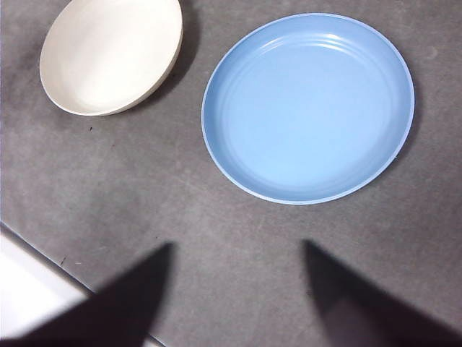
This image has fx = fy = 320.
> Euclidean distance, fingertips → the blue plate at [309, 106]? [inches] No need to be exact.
10
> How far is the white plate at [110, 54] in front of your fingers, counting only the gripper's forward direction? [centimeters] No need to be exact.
34
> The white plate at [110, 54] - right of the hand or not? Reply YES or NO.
NO
